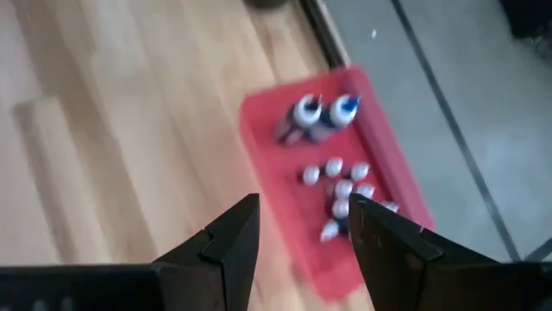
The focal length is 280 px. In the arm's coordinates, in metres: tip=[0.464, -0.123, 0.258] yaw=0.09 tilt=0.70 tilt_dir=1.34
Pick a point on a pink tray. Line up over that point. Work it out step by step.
Pink tray: pixel (379, 173)
Where the gripper would land: (236, 230)
Gap right in the image ≈ 0.209 m
Gap up in the image ≈ 0.087 m
Image right, in the arm's axes = (cos(yaw), sin(yaw)) = (cos(0.09), sin(0.09)) = (0.996, 0.090)
Image up, in the arm's axes = (-sin(yaw), cos(yaw)) = (-0.090, 0.996)
Move = gap right * image right + gap up * image up = 0.209 * (0.996, 0.090) + 0.087 * (-0.090, 0.996) = (0.200, 0.105) m
New position = tip + move = (0.464, -0.123) + (0.200, 0.105) = (0.664, -0.018) m
Distance to move = sqrt(0.200^2 + 0.105^2) = 0.226 m
Already lined up (within 0.02 m)? 0.226 >= 0.02, so no
